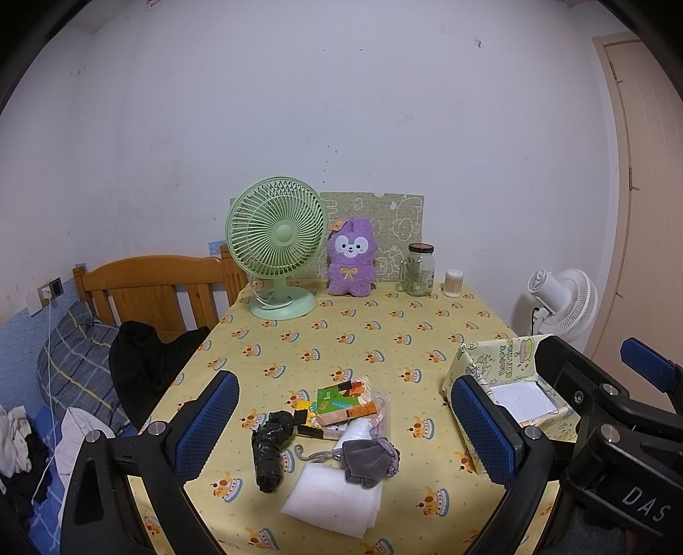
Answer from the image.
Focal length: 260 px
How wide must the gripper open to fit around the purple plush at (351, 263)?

about 13 cm

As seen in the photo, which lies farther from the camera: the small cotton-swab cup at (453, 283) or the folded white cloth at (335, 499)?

the small cotton-swab cup

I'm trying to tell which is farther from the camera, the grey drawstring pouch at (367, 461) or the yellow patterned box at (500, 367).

the yellow patterned box

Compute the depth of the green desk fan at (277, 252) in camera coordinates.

about 51 cm

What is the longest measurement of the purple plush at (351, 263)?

about 22 cm

